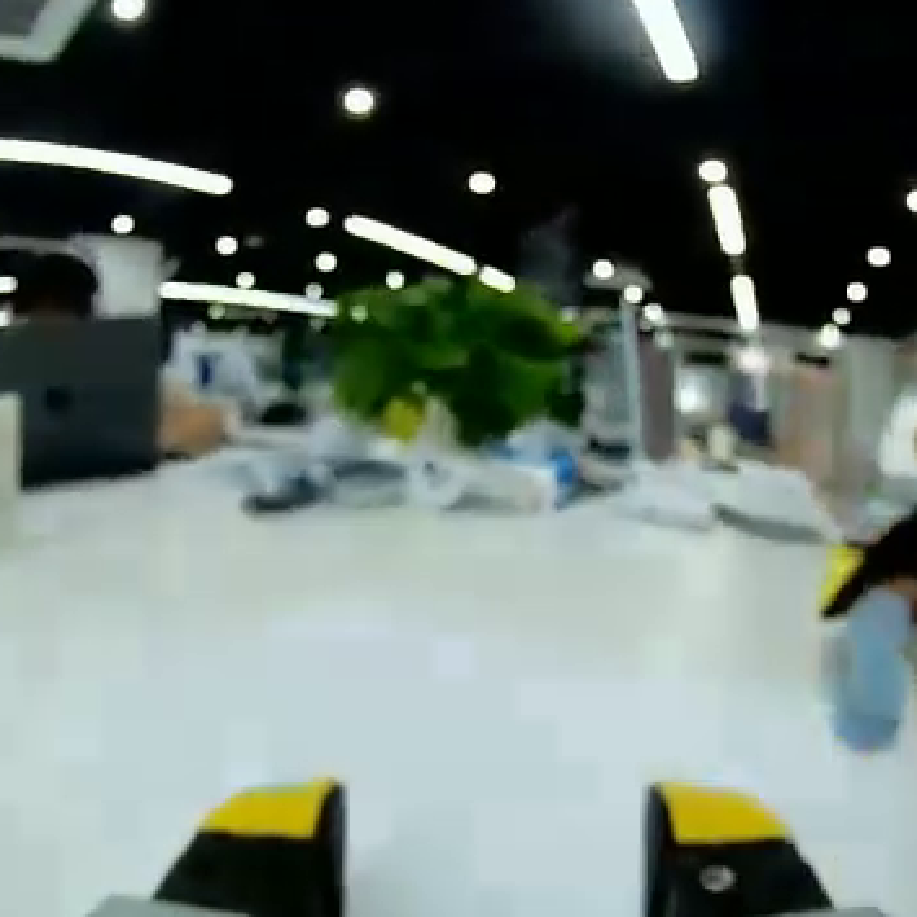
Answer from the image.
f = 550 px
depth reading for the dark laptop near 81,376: 549 mm
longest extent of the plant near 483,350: 296 mm
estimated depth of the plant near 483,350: 551 mm
